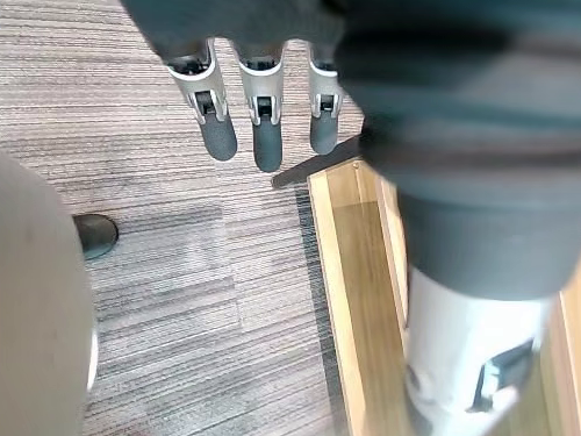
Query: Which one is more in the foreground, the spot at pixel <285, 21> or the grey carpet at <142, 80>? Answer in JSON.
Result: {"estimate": "spot at pixel <285, 21>"}
